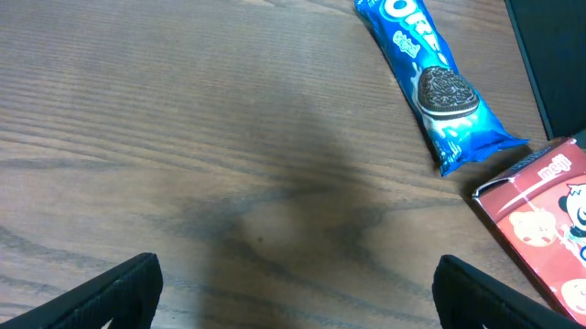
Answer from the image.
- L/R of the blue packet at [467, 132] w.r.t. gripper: right
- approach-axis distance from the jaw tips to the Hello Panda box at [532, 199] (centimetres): 8
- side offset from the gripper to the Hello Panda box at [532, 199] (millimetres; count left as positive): -142
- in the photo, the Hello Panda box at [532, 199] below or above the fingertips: above
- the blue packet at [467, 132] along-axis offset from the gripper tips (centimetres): 12
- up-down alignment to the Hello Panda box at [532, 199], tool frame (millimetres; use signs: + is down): 24
